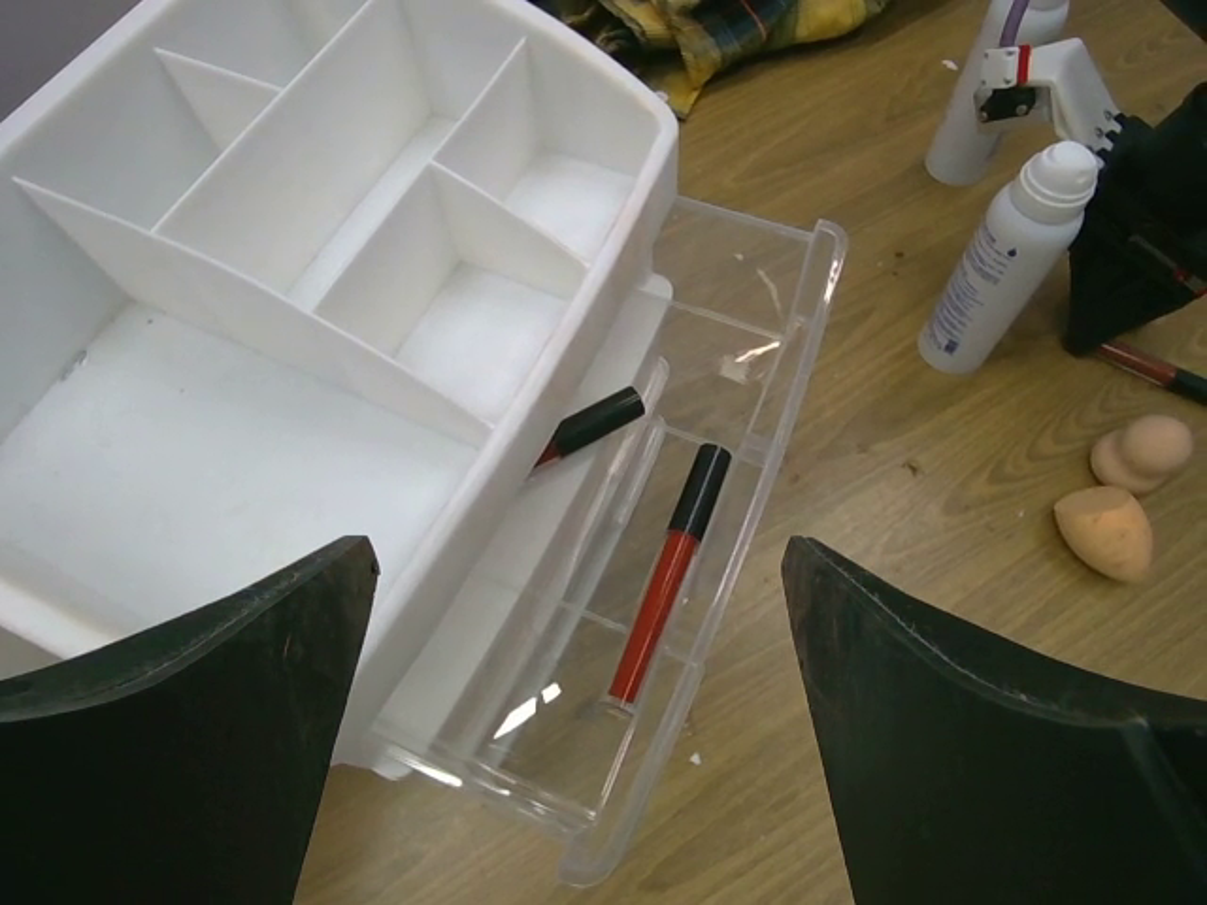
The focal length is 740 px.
<question>Quick one: depth of the white bottle at (1032, 221)?
[A] 35.6 centimetres [B] 16.2 centimetres</question>
<answer>[A]</answer>
<question>width of the white bottle at (1032, 221)?
[A] 8.5 centimetres [B] 4.2 centimetres [C] 2.0 centimetres [D] 17.6 centimetres</question>
<answer>[B]</answer>
